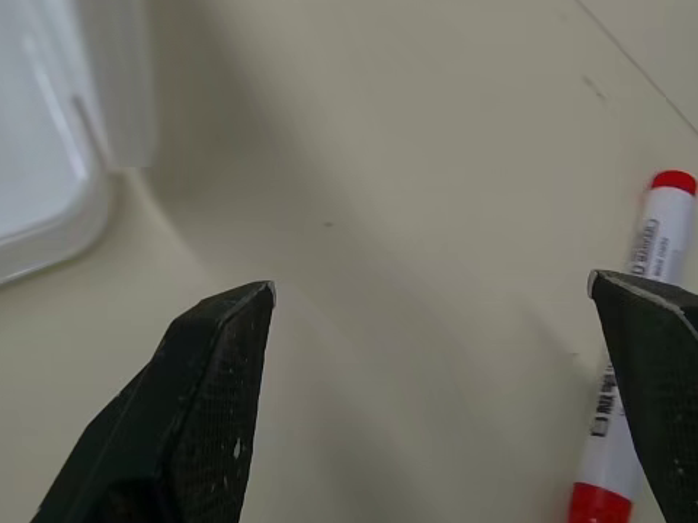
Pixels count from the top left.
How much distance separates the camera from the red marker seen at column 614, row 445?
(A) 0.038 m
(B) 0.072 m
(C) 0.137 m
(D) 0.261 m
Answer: C
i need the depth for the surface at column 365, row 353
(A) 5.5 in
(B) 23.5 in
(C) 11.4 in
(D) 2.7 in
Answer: A
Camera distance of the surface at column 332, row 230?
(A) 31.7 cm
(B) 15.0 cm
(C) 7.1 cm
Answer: B
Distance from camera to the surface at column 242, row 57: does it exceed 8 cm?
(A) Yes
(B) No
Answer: A
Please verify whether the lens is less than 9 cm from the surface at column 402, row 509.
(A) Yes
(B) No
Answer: B
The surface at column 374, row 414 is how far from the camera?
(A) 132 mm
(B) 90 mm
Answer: A
